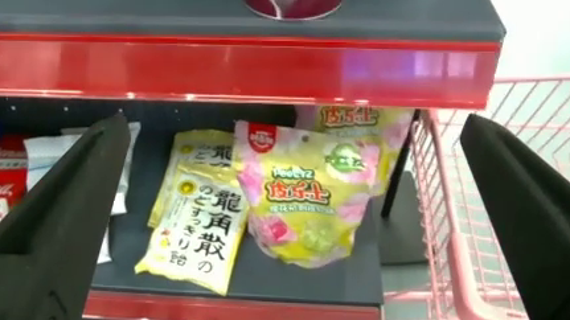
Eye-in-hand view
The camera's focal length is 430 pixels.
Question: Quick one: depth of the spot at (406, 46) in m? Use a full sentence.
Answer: The spot at (406, 46) sits 0.252 m from the camera.

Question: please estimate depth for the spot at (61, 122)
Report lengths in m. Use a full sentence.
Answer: In camera coordinates, the spot at (61, 122) has a depth of 0.738 m.

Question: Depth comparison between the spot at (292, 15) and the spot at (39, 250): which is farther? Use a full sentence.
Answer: Comparing the spot at (292, 15) with the spot at (39, 250), the object at greater depth is the spot at (292, 15).

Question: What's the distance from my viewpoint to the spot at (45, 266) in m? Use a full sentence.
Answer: Seen from the camera, the spot at (45, 266) lies at a depth of 0.075 m.

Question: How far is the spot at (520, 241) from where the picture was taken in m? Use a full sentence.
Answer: In this image, the depth of the spot at (520, 241) is roughly 0.099 m.

